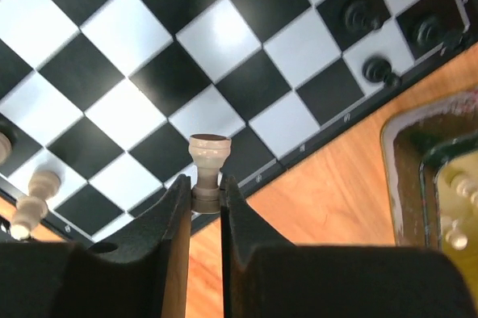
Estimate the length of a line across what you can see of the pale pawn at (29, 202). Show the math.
True size ≈ 1.5 cm
Opposite edges: (21, 197), (46, 213)
Apparent size = sqrt((46 - 21)^2 + (213 - 197)^2) = 30 px
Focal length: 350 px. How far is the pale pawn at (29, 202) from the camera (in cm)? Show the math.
Distance = focal length * true size / apparent size = 350 * 1.5 / 30 = 17.5 cm
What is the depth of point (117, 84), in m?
0.180
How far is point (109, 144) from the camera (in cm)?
19.6
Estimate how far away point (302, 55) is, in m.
0.184
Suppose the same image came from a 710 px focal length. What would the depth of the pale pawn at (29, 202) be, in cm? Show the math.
Distance = focal length * true size / apparent size = 710 * 1.5 / 30 = 35.5 cm
